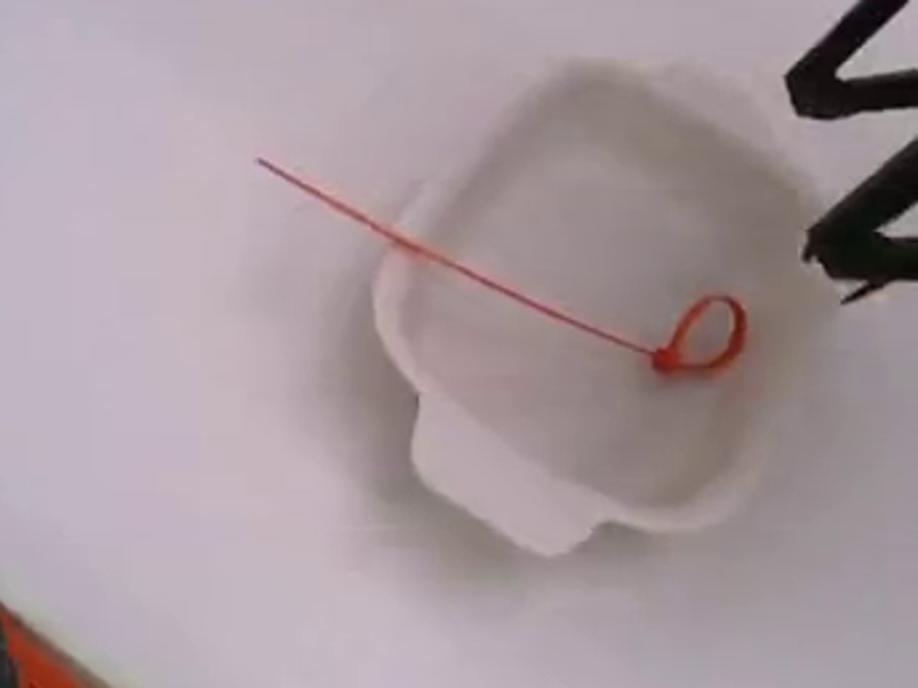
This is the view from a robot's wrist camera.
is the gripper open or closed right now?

the gripper is open.

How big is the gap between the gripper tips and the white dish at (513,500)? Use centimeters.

Approx. 20.6 centimetres

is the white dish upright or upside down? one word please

upright

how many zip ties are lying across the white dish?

just one

